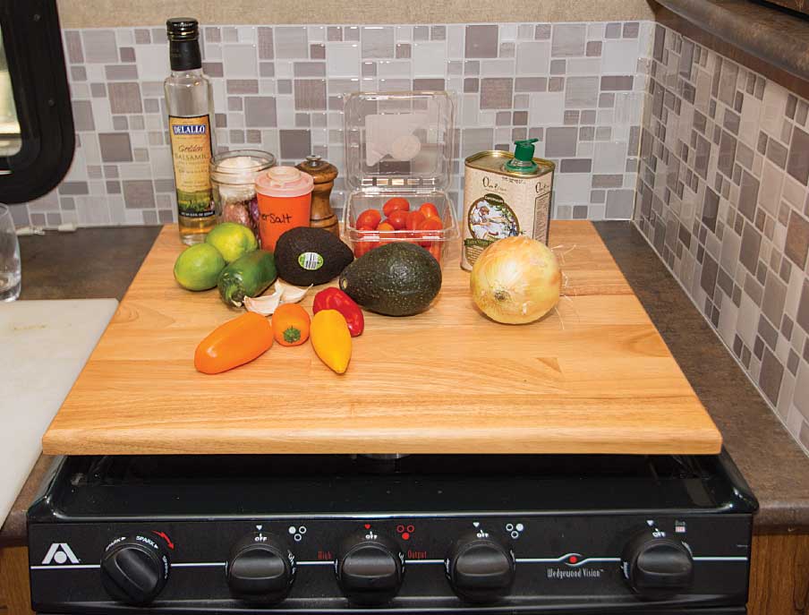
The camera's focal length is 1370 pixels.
0.2 meters: is the clear plastic container seen at (398, 165) wider than that? -> nope
Check whether the width of the bottle of balsamic vinegar is under 0.03 meters. -> nope
Order the yellow onion and the clear plastic container seen at (398, 165) by distance to the camera: which is closest? -> the yellow onion
Estimate the distance between the camera and the bottle of balsamic vinegar. -> 1.53 meters
Give your best guess for how wide the avocado seen at (394, 279) is. -> 0.07 meters
The bottle of balsamic vinegar, length end to end? -> 0.25 meters
Verify: width of the yellow onion > 0.2 meters? -> nope
